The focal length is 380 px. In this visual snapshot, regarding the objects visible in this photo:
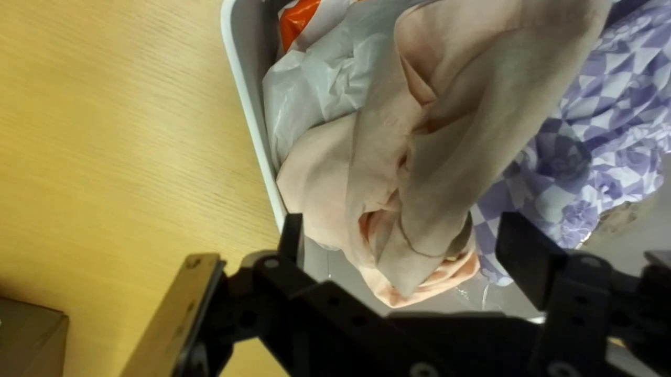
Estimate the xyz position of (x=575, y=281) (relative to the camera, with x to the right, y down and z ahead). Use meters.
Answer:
(0.063, 0.024, 0.101)

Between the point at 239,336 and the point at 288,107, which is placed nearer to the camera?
the point at 239,336

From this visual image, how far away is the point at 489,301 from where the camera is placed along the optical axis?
1.156 ft

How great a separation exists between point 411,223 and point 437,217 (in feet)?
0.048

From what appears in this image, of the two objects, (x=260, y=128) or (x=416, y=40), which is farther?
(x=260, y=128)

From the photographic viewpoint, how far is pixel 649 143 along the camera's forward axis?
26.0 centimetres

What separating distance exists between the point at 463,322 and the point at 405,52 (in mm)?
146

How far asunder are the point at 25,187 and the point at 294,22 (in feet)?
1.233

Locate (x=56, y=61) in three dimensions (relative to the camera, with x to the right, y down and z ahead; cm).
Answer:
(-26.8, -12.3, 36.9)

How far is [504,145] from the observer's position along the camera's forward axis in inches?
6.31

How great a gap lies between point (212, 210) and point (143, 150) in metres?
0.099

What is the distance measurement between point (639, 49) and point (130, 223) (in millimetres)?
492

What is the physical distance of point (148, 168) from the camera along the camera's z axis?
42.4cm

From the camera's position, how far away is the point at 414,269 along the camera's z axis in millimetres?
212

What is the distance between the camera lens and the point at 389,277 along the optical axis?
226 mm

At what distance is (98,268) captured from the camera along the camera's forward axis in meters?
0.483

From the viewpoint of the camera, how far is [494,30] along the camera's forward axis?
0.613 feet

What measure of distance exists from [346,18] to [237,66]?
2.73 inches

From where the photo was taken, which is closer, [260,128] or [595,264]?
[595,264]

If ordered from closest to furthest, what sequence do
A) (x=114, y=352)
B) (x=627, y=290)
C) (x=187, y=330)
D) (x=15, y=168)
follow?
(x=187, y=330)
(x=627, y=290)
(x=15, y=168)
(x=114, y=352)

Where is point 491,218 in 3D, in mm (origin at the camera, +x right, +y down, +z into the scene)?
(80, 15, 198)

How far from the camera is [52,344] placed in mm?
493

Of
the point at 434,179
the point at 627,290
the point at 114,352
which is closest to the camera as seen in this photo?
the point at 627,290
